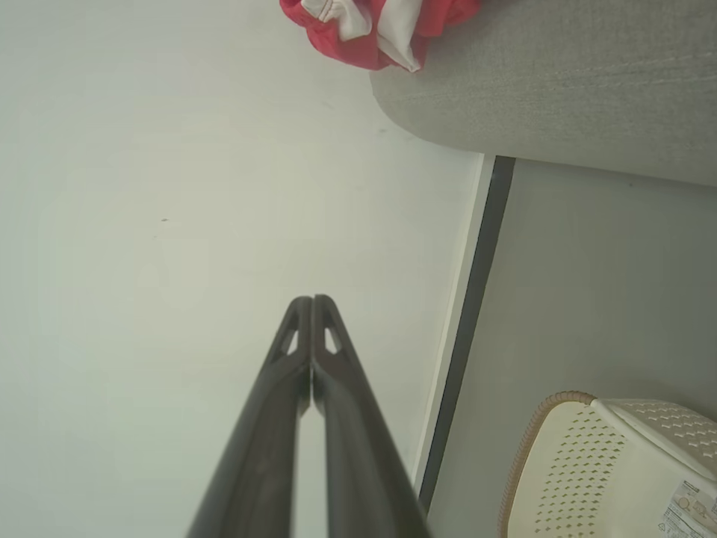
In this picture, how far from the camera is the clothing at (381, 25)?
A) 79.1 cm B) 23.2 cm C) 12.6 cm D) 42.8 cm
B
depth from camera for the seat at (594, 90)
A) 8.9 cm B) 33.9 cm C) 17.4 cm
C
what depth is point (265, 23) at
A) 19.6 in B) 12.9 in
A
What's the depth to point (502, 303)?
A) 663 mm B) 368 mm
A
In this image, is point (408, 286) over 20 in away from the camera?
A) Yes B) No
A
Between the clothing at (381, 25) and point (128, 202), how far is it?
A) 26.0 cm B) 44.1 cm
B
